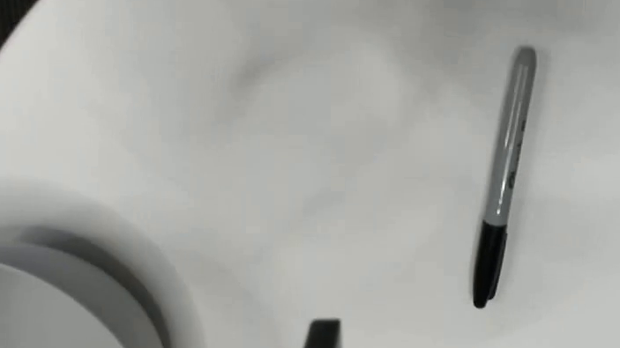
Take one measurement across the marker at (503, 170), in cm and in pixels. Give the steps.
Real span ≈ 13.9 cm
Edges: (480, 307), (525, 47)
Span in the image = √((525 - 480)² + (307 - 47)²) = 264 px
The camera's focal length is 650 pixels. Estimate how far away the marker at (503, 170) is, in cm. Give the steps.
Depth = focal length × real span / span in the image = 650 × 13.9 / 264 = 34.2 cm
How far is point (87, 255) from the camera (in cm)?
38.1
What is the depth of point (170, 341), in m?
0.40
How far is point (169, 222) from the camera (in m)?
0.36
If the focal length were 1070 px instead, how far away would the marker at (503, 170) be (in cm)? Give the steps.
Depth = focal length × real span / span in the image = 1070 × 13.9 / 264 = 56.3 cm
